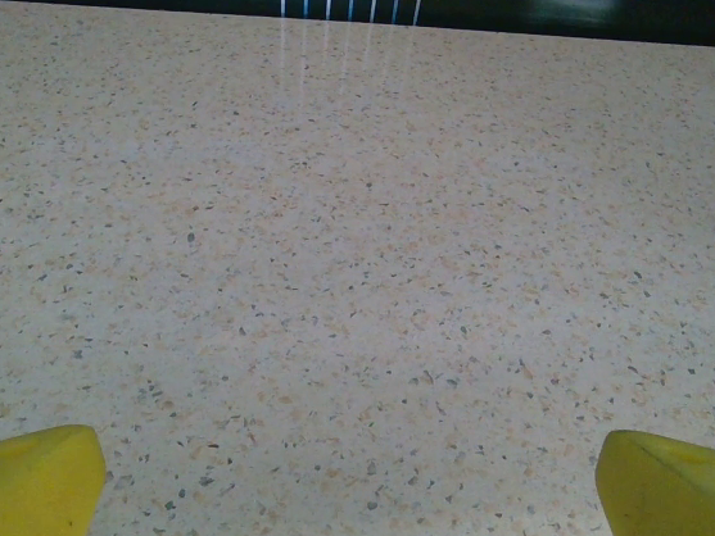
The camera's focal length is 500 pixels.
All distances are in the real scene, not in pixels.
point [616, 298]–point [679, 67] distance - 11.6 inches
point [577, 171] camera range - 11.6 inches
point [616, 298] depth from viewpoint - 9.1 inches
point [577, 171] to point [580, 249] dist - 2.7 inches
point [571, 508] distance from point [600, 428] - 1.3 inches
